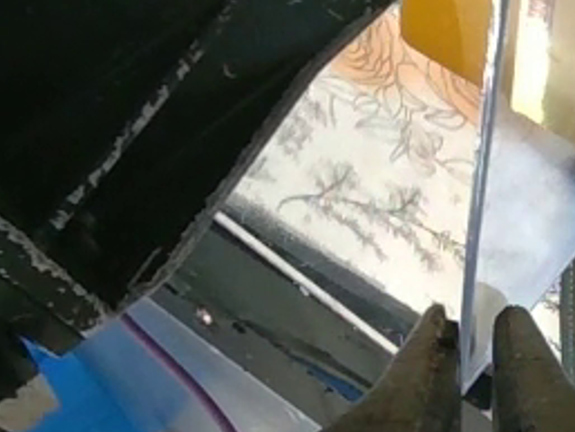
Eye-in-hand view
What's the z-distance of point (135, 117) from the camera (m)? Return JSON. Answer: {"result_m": 0.136}
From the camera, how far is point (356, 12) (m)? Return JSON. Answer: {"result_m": 0.154}
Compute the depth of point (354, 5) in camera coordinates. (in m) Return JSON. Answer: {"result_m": 0.152}
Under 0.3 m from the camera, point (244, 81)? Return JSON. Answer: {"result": true}
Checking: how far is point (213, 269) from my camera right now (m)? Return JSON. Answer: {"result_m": 0.422}
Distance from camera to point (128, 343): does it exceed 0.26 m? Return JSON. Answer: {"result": true}
